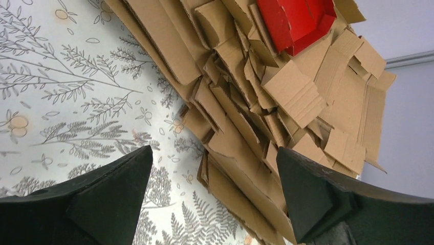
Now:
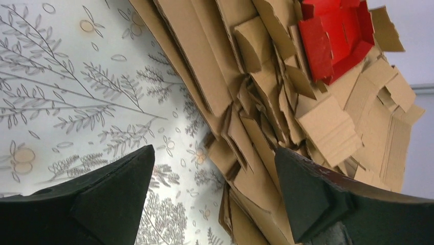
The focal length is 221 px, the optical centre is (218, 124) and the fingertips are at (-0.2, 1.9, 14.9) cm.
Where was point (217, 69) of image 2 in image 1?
[182, 46]
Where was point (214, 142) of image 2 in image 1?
[188, 111]
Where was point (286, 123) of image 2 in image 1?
[253, 91]
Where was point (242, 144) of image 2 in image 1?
[213, 110]
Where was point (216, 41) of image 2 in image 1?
[179, 22]
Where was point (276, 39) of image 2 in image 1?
[236, 16]
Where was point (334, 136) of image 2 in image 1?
[299, 99]
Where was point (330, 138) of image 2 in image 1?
[296, 100]
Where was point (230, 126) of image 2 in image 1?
[197, 93]
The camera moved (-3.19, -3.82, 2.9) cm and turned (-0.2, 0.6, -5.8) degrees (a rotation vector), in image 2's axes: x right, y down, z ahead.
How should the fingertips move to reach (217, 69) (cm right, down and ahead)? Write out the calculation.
In image 1: (182, 46)
Lens distortion: small
With the camera's turn undone = (182, 46) rotated by (0.2, -0.6, 5.8) degrees = (188, 42)
Disparity in x = 188 - 217 = -29 px
Pixels from centre = 188 - 218 = -30 px
Depth = (focal length * move right - pixels from centre * move ahead) / disparity = (221 * (-3.19) - (-30) * 2.9) / (-29) = (-704.99 - (-87)) / (-29) = -617.99 / (-29) = 21.3 cm
Right of the camera = (x - centre x) * depth / focal length = (217 - 218) * 21.3 / 221 = -0.1 cm
Down from the camera = (y - centre y) * depth / focal length = (69 - 124) * 21.3 / 221 = -5.3 cm
From the fingertips = (right, down, depth) - fingertips = (-0.1, -5.3, 21.3) - (-0.2, 1.9, 14.9) = (0.1, -7.2, 6.4) cm
Would the fingertips close on that exact spot? no
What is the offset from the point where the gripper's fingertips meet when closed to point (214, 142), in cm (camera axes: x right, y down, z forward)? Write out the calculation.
In image 1: (188, 111)
Lens distortion: small
With the camera's turn undone = (188, 111) rotated by (0.2, -0.6, 5.8) degrees = (187, 107)
Disparity in y = 107 - 142 = -35 px
Pixels from centre = 107 - 124 = -17 px
Depth = (focal length * move down - pixels from centre * move ahead) / disparity = (221 * (-3.82) - (-17) * 2.9) / (-35) = (-844.22 - (-49.3)) / (-35) = -794.92 / (-35) = 22.7 cm
Right of the camera = (x - centre x) * depth / focal length = (214 - 218) * 22.7 / 221 = -0.4 cm
Down from the camera = (y - centre y) * depth / focal length = (142 - 124) * 22.7 / 221 = 1.8 cm
From the fingertips = (right, down, depth) - fingertips = (-0.4, 1.8, 22.7) - (-0.2, 1.9, 14.9) = (-0.2, -0.1, 7.8) cm
Would the fingertips close on that exact spot? no
